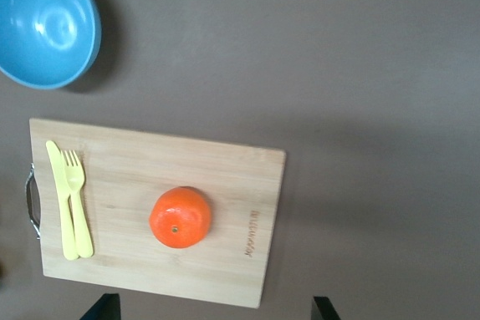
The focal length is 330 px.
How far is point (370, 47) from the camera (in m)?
0.372
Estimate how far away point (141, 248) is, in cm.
46.6
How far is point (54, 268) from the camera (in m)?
0.484
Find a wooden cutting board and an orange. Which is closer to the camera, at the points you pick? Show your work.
Wooden cutting board: at (130, 166), depth ~ 42.7 cm
Orange: at (181, 215), depth ~ 38.6 cm
Depths: 38.6 < 42.7
Closer: orange
